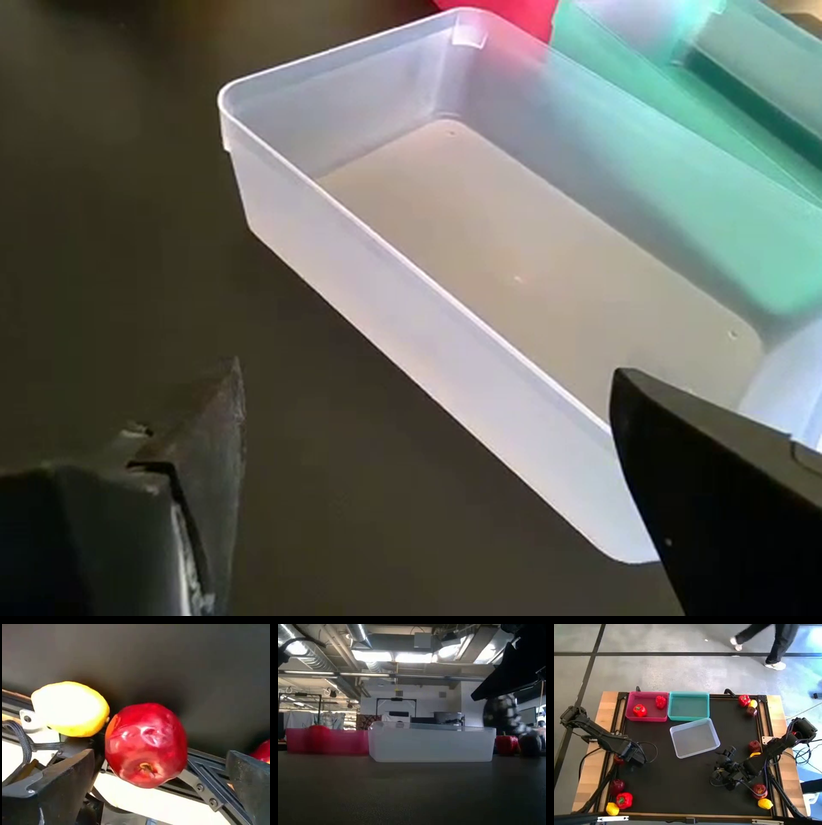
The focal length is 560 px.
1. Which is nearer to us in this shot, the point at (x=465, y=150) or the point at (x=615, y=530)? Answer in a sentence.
Of the point at (x=465, y=150) and the point at (x=615, y=530), the one in front from the camera's view is the point at (x=615, y=530).
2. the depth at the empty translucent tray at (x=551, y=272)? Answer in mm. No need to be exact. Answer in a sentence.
Relative to the camera, the empty translucent tray at (x=551, y=272) sits at a depth of 318 millimetres.
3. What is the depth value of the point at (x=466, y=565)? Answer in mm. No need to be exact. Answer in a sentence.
The camera is separated from the point at (x=466, y=565) by 208 millimetres.
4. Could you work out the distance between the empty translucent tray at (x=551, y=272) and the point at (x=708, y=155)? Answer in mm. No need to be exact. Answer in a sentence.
Measured point to point, the empty translucent tray at (x=551, y=272) and the point at (x=708, y=155) are 115 millimetres apart.
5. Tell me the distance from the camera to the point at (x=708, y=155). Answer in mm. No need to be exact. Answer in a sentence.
In camera coordinates, the point at (x=708, y=155) has a depth of 319 millimetres.
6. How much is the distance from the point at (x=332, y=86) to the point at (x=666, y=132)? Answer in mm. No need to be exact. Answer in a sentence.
The Euclidean distance from the point at (x=332, y=86) to the point at (x=666, y=132) measures 202 millimetres.
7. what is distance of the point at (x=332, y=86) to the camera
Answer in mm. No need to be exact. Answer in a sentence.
The point at (x=332, y=86) has a depth from the camera of 307 millimetres.
